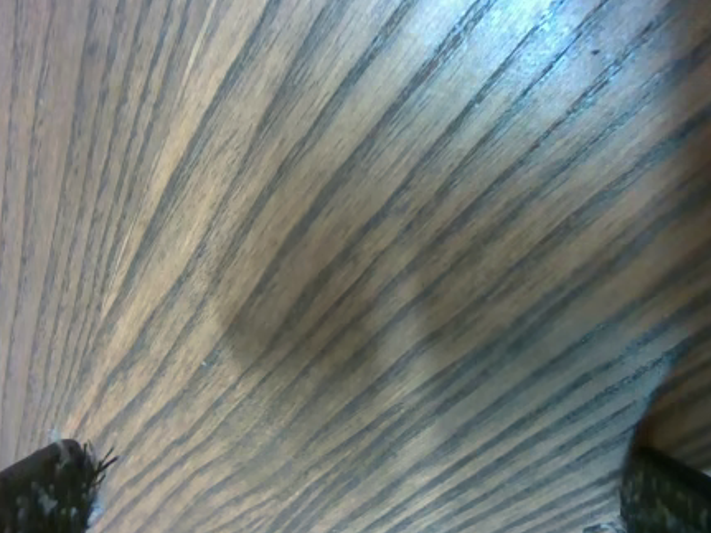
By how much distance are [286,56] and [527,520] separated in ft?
0.343

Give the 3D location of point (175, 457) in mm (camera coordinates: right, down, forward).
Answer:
(-56, 59, 165)

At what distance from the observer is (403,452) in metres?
0.120

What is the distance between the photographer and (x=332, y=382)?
120 mm

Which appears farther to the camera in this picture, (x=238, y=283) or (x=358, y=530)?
(x=358, y=530)

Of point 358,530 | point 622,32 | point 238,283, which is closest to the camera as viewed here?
point 622,32

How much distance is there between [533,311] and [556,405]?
2.0 cm

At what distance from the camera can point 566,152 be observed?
0.254 feet

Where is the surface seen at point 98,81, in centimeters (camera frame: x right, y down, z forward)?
(-5.3, -3.8, 11.1)

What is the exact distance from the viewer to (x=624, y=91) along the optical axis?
0.232ft

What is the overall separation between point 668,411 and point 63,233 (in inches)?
5.57

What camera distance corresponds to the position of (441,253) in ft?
0.307

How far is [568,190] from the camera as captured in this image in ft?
0.261

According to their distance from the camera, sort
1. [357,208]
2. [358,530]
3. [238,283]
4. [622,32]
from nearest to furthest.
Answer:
1. [622,32]
2. [357,208]
3. [238,283]
4. [358,530]

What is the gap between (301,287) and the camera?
4.38 inches

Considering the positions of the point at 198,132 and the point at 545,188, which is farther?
the point at 198,132

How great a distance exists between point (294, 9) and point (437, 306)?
0.056 metres

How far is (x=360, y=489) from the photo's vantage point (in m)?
0.133

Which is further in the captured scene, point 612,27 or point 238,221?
point 238,221

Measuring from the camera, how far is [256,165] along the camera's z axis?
4.04 inches

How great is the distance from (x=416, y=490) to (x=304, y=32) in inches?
3.95

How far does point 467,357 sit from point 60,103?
10.2 centimetres

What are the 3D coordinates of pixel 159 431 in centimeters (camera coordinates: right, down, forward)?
(-5.9, 5.0, 16.2)
